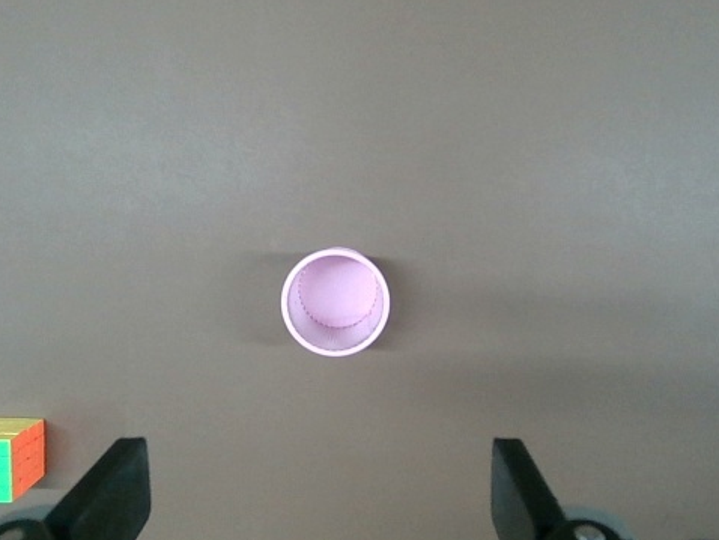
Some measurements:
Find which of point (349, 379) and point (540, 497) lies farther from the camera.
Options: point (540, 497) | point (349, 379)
point (349, 379)

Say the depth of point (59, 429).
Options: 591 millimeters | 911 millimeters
591 millimeters

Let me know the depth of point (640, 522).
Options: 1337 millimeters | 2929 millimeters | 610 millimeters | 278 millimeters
610 millimeters

